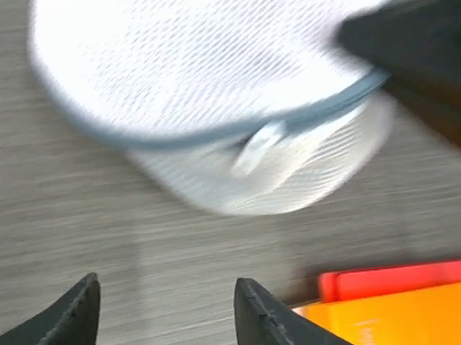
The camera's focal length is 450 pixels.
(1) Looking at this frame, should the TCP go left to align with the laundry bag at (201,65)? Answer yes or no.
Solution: No
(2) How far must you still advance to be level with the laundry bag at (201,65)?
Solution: Moving straight along its axis, the tool tip reaches the level of the laundry bag at (201,65) after 2.8 inches.
